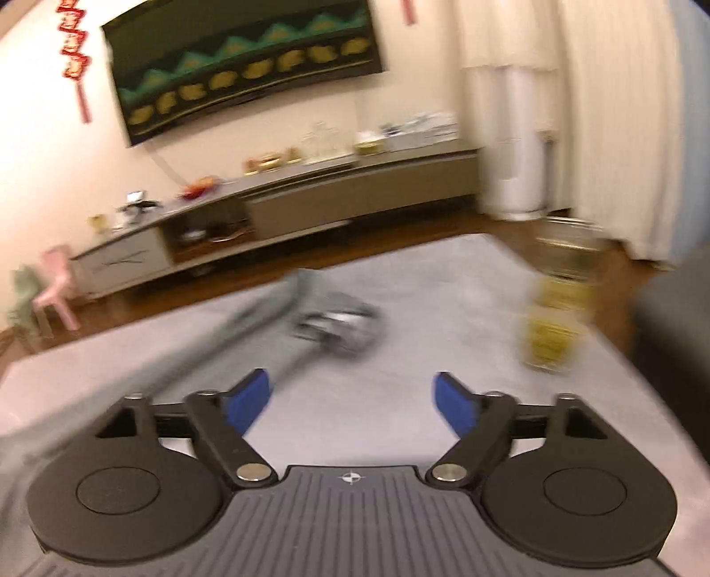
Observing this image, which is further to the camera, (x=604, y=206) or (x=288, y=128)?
(x=288, y=128)

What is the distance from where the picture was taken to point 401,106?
170.5cm

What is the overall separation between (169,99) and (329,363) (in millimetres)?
1715

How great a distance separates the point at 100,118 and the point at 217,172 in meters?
0.86

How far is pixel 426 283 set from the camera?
515mm

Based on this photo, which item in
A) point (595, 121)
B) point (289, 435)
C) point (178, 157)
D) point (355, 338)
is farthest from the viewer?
point (178, 157)

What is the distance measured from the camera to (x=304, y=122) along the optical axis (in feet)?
5.41

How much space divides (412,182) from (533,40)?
1114 millimetres

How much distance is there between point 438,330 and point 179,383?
0.39m

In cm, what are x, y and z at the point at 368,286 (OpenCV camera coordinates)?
(1.6, -2.6, 54.1)

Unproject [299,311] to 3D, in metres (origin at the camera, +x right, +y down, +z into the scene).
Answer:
(-0.094, 0.015, 0.523)

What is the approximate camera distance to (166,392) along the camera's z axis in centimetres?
43.6

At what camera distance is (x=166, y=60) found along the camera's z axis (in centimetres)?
115.6

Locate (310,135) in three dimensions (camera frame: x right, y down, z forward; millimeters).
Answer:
(-268, -937, 1693)

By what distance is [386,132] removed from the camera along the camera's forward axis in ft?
5.69

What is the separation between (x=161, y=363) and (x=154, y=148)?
63.37 inches

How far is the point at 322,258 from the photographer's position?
5.396 ft

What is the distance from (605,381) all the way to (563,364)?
5.8 centimetres

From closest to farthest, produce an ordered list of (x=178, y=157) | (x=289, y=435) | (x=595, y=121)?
(x=289, y=435) → (x=595, y=121) → (x=178, y=157)

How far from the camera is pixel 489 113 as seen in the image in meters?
1.48

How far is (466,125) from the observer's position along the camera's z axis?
172.0 cm

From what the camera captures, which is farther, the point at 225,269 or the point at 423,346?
the point at 225,269
